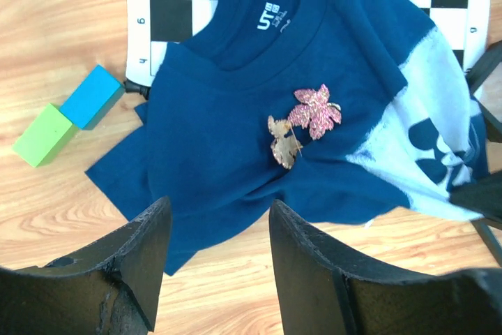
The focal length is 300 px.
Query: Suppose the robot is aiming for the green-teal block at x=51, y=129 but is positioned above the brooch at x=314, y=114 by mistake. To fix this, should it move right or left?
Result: Left.
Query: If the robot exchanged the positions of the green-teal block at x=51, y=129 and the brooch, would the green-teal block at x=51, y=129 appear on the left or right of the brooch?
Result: Right.
